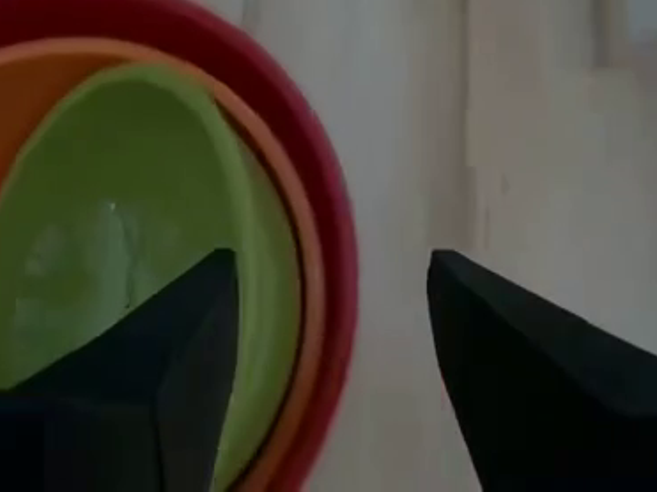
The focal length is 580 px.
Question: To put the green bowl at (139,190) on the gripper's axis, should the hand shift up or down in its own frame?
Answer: down

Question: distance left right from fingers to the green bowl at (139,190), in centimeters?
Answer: left 7.3 cm

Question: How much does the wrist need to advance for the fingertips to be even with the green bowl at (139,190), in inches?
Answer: 5.9 in

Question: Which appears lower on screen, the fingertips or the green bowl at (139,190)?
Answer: the fingertips

